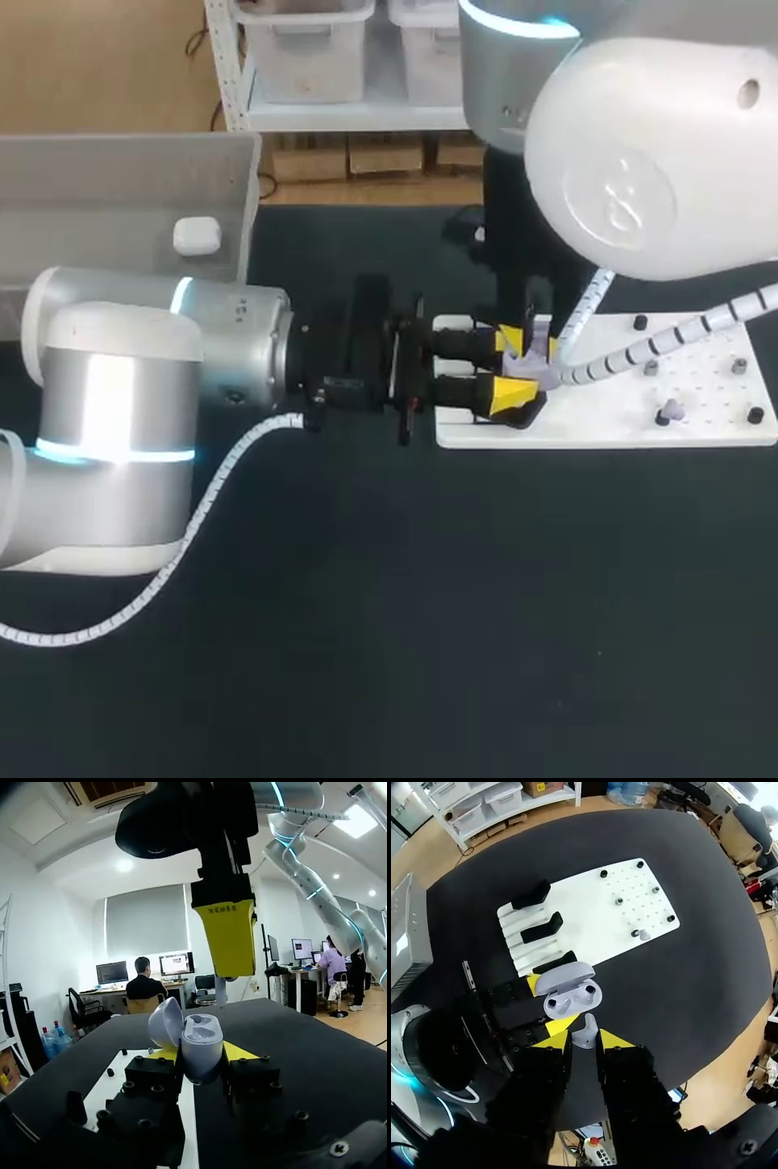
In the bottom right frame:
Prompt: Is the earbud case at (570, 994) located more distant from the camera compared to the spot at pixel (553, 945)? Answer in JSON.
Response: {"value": false}

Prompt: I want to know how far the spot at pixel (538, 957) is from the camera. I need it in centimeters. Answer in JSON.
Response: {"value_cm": 26.0}

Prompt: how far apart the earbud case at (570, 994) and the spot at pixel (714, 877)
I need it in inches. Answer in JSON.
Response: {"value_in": 17.6}

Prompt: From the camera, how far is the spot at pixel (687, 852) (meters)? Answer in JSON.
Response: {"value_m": 0.276}

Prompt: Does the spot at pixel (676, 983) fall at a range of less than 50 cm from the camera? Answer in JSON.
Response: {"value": true}

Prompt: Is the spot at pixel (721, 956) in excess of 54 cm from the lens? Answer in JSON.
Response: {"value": false}

